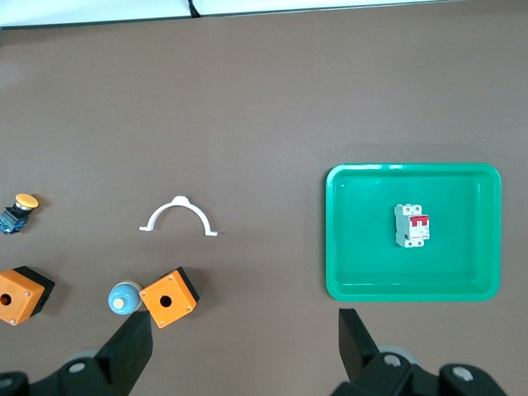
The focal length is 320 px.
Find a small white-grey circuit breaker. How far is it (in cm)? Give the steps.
Pixel: (411, 222)
Opposite edges: (412, 205), (412, 247)
Span in the image = 247 - 205 = 42 px
True span ≈ 7.7 cm
Distance from the camera = focal length · true span / span in the image = 320 · 7.7 / 42 = 58.7 cm
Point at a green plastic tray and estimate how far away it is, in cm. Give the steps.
Pixel: (455, 267)
Opposite edges: (326, 232), (500, 232)
Span in the image = 500 - 326 = 174 px
True span ≈ 33.2 cm
Distance from the camera = focal length · true span / span in the image = 320 · 33.2 / 174 = 61.1 cm
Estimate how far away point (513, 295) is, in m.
0.630
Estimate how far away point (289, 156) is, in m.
0.631
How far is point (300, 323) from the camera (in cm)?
64.0
